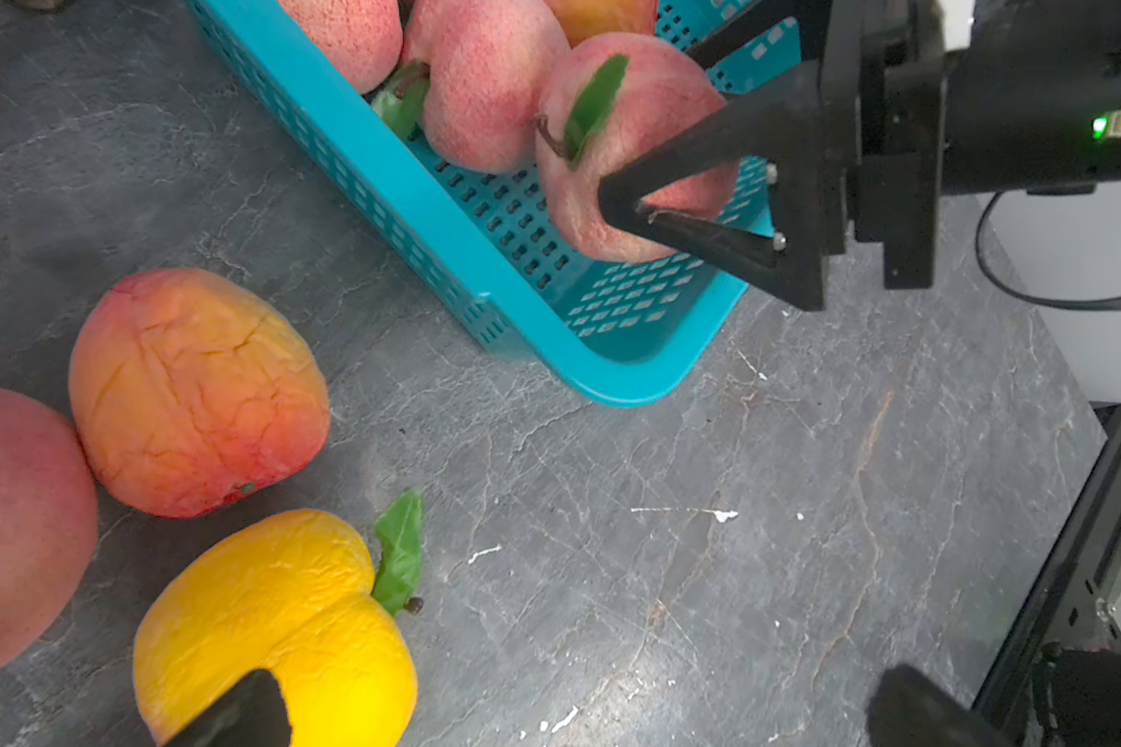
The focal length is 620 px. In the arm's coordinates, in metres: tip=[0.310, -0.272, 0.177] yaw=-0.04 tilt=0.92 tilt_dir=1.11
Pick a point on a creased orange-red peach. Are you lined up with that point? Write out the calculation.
Creased orange-red peach: at (199, 397)
Where the gripper would land if lowered straight down: (407, 642)
Offset right in the picture ~ -0.065 m
Offset up in the picture ~ 0.062 m
Picture right, in the arm's axes = (cos(yaw), sin(yaw)) = (cos(-0.04), sin(-0.04)) = (0.999, -0.040)
Picture up, in the arm's axes = (-sin(yaw), cos(yaw)) = (0.040, 0.999)
Move = offset right * picture right + offset up * picture up = -0.065 * (0.999, -0.040) + 0.062 * (0.040, 0.999) = (-0.062, 0.065) m
Goal = tip + move = (0.310, -0.272) + (-0.062, 0.065) = (0.248, -0.207) m
Distance to move = sqrt((-0.062)**2 + 0.065**2) = 0.090 m
Lined up (within 0.02 m)? 0.090 >= 0.02, so no
